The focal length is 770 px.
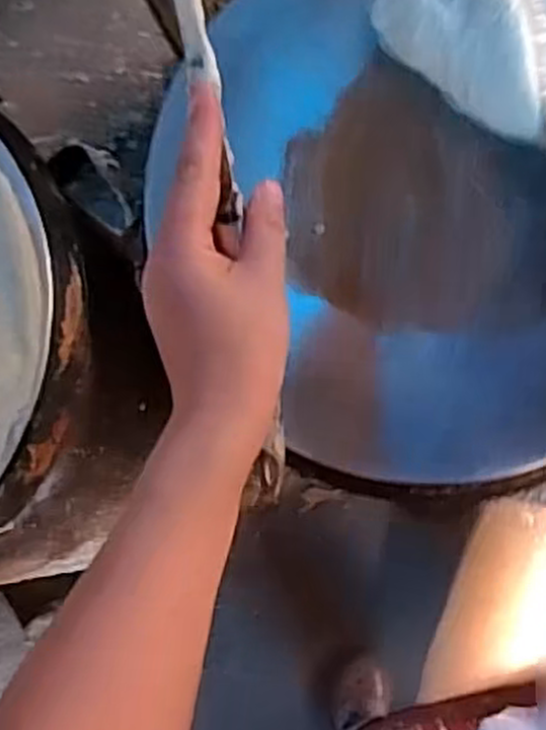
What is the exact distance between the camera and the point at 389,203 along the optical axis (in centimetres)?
49.5

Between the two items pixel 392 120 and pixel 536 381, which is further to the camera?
pixel 392 120

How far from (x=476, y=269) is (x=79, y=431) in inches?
11.06

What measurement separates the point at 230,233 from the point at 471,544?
0.97m

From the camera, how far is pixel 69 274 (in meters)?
0.52

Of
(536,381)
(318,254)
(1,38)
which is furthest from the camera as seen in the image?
(1,38)

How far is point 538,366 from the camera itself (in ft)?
1.50

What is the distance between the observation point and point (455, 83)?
488 millimetres

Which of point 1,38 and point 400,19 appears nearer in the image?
point 400,19

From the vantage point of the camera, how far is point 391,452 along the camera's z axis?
1.541 ft

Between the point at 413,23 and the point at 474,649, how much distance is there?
3.205 feet

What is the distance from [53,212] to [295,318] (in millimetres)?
175

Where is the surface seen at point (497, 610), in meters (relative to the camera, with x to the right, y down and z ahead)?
(0.364, 0.398, 1.179)

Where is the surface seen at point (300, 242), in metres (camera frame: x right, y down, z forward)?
(0.020, -0.077, 0.505)

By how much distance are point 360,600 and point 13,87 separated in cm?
109.2

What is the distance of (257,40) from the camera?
0.54 m

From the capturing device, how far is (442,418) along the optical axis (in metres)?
0.47

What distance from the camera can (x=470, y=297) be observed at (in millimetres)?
474

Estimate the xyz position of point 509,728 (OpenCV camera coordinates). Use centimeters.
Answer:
(10.0, 15.5, 30.5)

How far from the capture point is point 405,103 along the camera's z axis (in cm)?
50.2

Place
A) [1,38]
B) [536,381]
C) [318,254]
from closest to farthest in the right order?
[536,381] → [318,254] → [1,38]

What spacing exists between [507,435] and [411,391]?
0.213 ft
